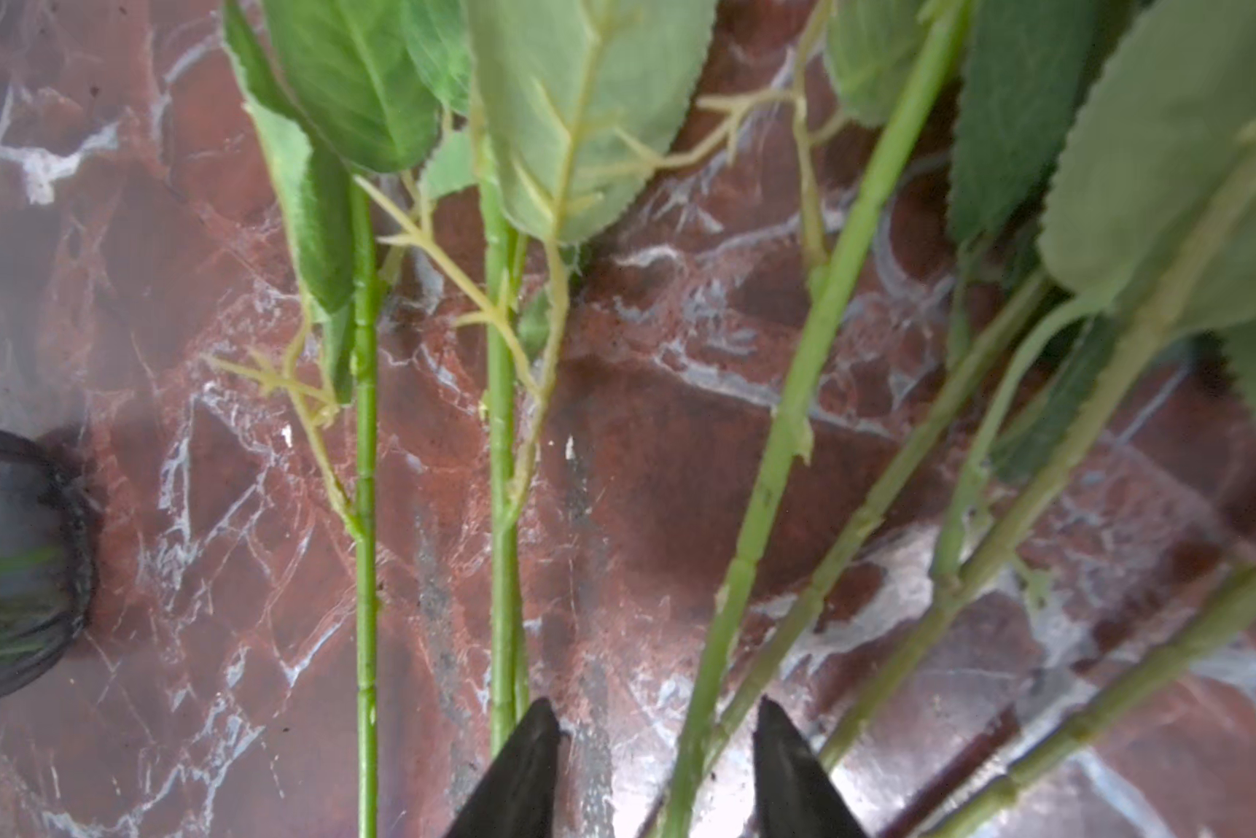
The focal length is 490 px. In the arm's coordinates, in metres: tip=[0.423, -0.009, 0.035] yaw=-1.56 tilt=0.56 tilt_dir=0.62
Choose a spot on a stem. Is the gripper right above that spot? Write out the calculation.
Stem: pixel (945, 34)
Spot straight below the gripper: (689, 662)
Error right in the picture ≈ 0.047 m
Error up in the picture ≈ 0.104 m
Picture right, in the arm's axes = (cos(yaw), sin(yaw)) = (cos(-1.56), sin(-1.56)) = (0.011, -1.000)
Picture up, in the arm's axes = (-sin(yaw), cos(yaw)) = (1.000, 0.011)
Move = error right · picture right + error up · picture up = 0.047 · (0.011, -1.000) + 0.104 · (1.000, 0.011) = (0.105, -0.046) m
Target = tip + move = (0.423, -0.009) + (0.105, -0.046) = (0.528, -0.055) m
Distance to move = √(0.105² + (-0.046)²) = 0.115 m
Lined up (within 0.02 m)? 0.115 ≥ 0.02, so no
